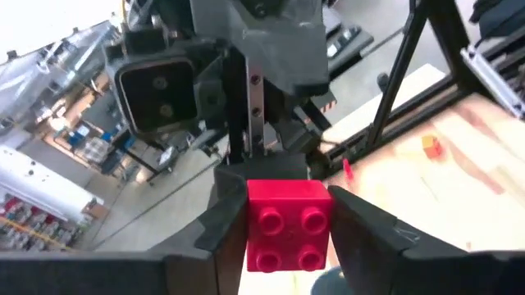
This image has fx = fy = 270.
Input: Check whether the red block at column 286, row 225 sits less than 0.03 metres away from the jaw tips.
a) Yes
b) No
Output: a) Yes
